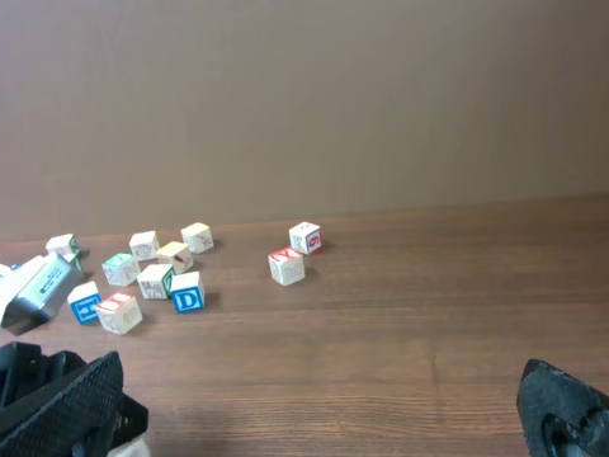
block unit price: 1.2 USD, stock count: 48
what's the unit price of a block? The unit price of a block is 1.2 USD.
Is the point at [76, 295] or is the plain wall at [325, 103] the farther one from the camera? The plain wall at [325, 103]
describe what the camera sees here Several white cubes with coloured markings sit on a brown wood-grain surface in front of a plain wall, with dark gripper parts at the bottom corners and a shiny grey and white object at the left edge.
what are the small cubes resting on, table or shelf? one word table
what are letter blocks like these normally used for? playing and learning letters
